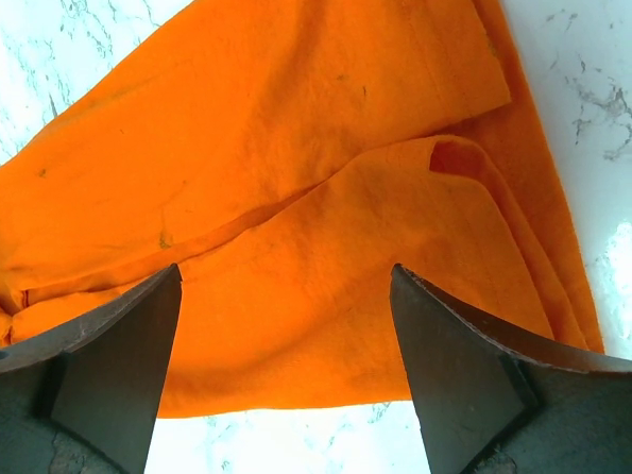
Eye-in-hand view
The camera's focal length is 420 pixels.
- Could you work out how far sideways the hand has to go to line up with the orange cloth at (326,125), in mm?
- 18 mm right
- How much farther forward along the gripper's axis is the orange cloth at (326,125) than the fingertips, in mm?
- 66 mm
